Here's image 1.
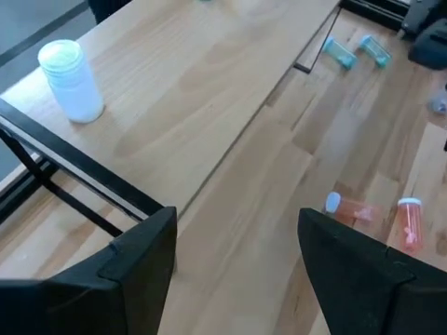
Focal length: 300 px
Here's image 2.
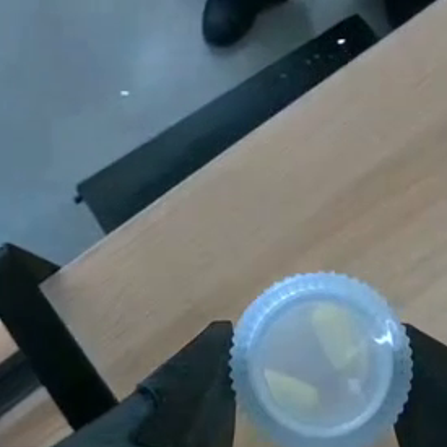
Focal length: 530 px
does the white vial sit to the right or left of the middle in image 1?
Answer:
Left.
